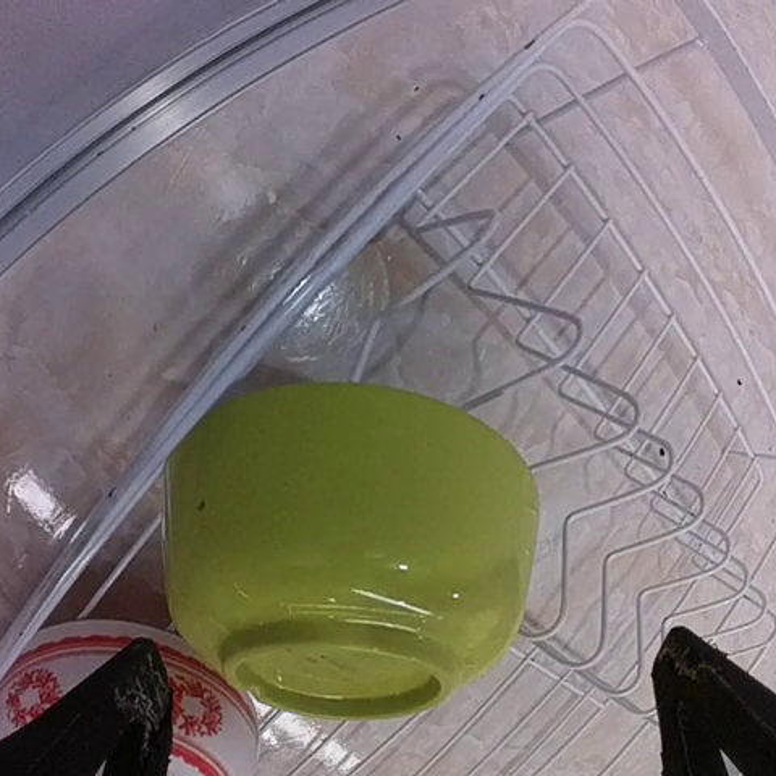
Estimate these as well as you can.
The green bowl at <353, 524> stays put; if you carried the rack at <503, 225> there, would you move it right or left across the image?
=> Left
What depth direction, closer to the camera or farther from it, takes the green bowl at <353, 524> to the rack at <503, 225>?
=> Farther
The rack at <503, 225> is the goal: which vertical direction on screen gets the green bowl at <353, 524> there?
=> Up
